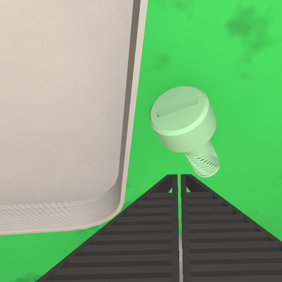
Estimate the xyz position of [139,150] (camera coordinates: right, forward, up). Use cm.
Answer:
(-0.1, 22.5, -0.6)

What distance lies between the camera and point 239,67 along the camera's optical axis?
18.1cm

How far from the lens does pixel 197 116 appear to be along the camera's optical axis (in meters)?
0.169

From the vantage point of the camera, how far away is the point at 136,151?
226 mm

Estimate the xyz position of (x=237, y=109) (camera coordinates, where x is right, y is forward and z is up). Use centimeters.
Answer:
(5.4, 20.4, 1.8)

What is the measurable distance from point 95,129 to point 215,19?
85mm

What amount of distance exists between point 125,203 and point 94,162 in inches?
2.29

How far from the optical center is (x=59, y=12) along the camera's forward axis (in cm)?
14.9

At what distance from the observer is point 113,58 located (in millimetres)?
168

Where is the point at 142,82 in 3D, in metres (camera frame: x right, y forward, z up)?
(0.000, 0.184, 0.028)

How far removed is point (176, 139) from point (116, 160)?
6.2 centimetres

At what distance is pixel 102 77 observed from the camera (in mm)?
176

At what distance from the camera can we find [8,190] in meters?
0.239

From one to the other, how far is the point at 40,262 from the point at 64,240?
0.046 metres

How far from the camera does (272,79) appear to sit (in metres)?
0.189

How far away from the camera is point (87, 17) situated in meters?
0.151
